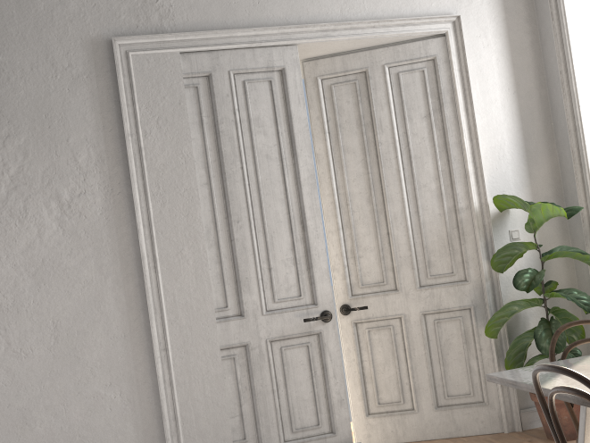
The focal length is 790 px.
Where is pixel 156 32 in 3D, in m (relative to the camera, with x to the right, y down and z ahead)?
(-0.89, -1.21, 5.15)

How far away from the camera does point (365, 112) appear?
568 centimetres

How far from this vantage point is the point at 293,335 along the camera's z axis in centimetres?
517

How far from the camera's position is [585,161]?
5297mm

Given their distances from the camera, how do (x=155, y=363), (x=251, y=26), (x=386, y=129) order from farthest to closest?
(x=386, y=129) > (x=251, y=26) > (x=155, y=363)

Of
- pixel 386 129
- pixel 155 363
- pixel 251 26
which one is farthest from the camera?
pixel 386 129

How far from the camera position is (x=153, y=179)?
5070 millimetres

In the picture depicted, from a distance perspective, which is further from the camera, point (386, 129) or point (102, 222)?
point (386, 129)

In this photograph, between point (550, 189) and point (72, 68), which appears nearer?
point (72, 68)

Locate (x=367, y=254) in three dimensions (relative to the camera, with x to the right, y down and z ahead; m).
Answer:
(0.52, 0.23, 5.65)

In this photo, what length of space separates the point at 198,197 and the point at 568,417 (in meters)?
2.73

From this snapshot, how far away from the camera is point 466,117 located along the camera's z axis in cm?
552

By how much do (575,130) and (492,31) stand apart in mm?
929

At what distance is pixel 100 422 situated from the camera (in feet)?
16.0

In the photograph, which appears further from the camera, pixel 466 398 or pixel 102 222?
pixel 466 398

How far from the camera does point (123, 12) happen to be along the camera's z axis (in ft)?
16.8

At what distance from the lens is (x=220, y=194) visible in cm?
519

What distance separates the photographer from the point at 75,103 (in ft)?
16.5

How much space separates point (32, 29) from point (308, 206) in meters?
2.05

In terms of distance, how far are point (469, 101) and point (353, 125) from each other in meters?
0.83

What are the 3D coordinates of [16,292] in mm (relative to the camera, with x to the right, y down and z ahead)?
(-1684, 431, 4850)

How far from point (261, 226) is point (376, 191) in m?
0.95

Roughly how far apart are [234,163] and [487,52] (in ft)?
6.54
